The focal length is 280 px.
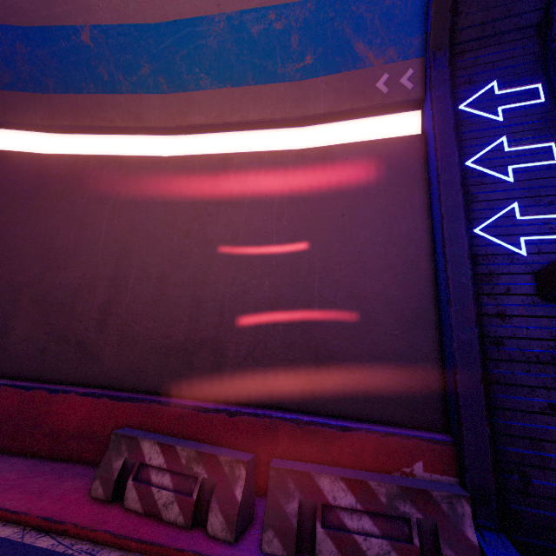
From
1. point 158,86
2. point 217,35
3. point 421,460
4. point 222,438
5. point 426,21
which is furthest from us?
point 158,86

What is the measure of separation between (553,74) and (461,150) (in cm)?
208

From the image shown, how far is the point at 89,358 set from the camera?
6.57 meters

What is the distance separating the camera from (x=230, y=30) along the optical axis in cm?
701

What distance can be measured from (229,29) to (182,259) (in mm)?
5911

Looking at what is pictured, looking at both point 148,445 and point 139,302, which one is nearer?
point 148,445

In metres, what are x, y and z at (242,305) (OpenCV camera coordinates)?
(-0.81, 0.63, 6.39)

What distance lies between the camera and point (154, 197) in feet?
25.3

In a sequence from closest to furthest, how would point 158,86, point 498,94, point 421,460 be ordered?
point 421,460 < point 498,94 < point 158,86

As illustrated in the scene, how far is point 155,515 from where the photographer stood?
3.87 m

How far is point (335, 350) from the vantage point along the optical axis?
18.6ft

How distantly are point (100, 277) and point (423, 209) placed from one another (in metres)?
7.93

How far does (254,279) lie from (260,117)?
4.43 m

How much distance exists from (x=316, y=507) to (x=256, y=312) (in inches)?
143

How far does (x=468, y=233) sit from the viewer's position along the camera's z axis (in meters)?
4.89

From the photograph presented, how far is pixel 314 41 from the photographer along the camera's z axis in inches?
270

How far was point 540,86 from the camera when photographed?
17.8 feet

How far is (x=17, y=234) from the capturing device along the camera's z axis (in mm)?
7676

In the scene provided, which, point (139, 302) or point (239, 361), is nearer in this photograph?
point (239, 361)

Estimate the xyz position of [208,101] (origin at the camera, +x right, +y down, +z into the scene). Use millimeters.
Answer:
(-1930, -4879, 7672)

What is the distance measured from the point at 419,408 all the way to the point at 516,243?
3.35 meters

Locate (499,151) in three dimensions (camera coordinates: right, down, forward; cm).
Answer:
(425, -243, 535)

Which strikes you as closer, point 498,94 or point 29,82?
point 498,94
